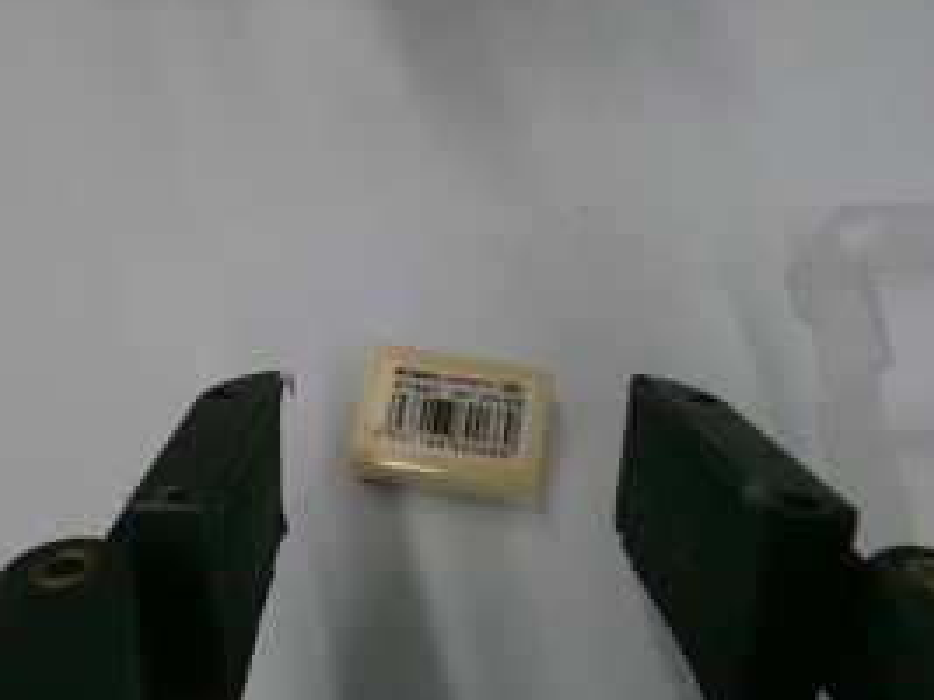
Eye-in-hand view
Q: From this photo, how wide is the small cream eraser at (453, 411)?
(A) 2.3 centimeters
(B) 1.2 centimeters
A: (A)
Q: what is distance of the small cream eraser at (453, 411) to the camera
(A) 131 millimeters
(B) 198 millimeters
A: (A)
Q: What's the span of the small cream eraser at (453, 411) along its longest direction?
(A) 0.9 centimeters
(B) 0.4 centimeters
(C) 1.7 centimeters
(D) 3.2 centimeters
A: (D)
